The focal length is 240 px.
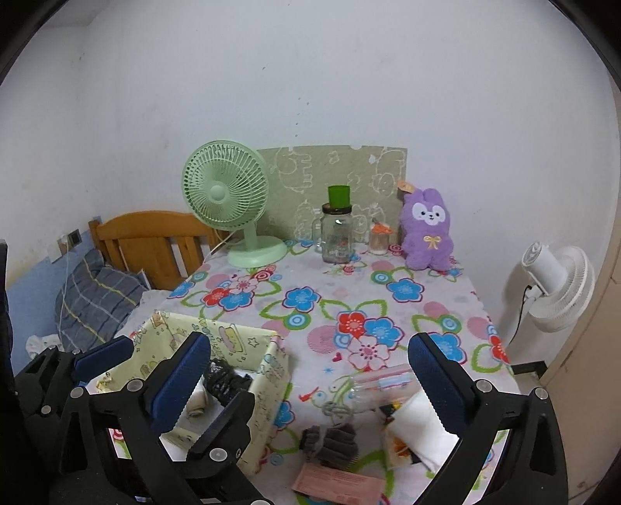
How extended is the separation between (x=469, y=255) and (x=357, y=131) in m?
0.51

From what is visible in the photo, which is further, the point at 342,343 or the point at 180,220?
the point at 180,220

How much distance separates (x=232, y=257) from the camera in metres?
0.64

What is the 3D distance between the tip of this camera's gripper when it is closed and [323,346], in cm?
25.3

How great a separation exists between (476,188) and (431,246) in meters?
0.26

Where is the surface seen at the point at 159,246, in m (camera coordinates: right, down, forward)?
(-0.617, -0.081, 0.854)

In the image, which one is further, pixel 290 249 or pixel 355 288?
pixel 290 249

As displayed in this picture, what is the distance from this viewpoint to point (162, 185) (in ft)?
2.46

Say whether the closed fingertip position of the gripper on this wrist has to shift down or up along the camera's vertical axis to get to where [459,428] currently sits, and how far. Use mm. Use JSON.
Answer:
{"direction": "down", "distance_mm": 20}

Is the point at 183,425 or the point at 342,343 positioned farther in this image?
the point at 342,343

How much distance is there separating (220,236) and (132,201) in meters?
0.52

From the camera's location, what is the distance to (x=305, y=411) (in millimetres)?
265

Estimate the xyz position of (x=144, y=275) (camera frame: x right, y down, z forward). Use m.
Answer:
(-0.756, 0.043, 0.920)

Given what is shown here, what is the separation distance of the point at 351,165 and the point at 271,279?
0.37m

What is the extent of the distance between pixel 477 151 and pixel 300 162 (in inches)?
20.34

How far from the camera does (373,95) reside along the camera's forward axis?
49.2 cm

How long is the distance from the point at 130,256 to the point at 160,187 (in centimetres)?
43.6

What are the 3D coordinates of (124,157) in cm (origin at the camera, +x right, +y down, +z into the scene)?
(-78.5, -46.6, 71.7)

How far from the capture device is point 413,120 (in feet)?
1.64

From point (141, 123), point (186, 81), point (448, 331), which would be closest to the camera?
point (448, 331)

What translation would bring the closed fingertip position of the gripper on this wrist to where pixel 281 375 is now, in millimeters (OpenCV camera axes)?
(-33, 94, 136)

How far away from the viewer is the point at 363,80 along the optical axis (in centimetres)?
47.5

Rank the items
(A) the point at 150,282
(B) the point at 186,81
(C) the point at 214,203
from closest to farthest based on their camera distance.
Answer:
(C) the point at 214,203 < (B) the point at 186,81 < (A) the point at 150,282

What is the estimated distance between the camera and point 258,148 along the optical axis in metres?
0.63

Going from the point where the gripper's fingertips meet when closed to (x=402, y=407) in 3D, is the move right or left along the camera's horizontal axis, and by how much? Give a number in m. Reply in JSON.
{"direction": "right", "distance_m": 0.101}

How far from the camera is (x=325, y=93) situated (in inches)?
20.31

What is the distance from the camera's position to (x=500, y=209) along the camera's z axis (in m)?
0.54
